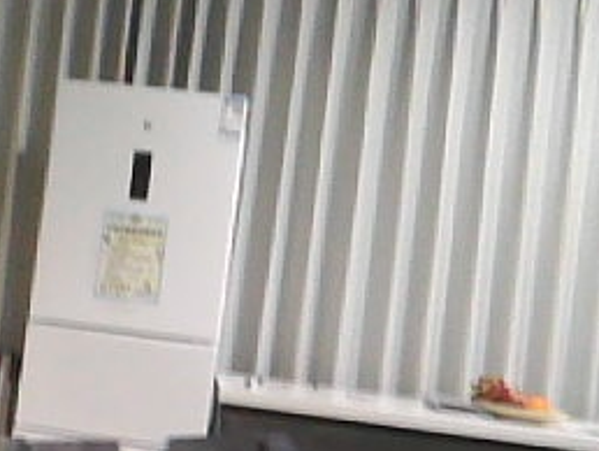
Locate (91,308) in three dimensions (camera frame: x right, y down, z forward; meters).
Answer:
(-0.634, 0.254, 3.463)

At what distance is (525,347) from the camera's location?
429.8cm

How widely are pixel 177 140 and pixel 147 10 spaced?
100.9 centimetres

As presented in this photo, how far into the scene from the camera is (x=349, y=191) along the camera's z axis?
14.124ft

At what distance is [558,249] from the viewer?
4317mm

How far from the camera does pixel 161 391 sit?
3464mm

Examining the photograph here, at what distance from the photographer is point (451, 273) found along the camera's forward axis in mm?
4297

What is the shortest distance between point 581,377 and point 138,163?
6.039 ft

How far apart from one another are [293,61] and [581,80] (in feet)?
3.381

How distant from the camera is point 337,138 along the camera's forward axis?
4313mm

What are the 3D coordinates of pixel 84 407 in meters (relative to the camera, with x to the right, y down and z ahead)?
(-0.654, 0.560, 3.456)

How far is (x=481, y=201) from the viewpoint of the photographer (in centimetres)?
431.1

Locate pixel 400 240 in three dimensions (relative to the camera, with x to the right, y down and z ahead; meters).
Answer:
(0.363, 0.055, 4.287)

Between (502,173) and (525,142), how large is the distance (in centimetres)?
13.7

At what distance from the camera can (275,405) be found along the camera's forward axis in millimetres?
3673

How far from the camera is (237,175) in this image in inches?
137.41
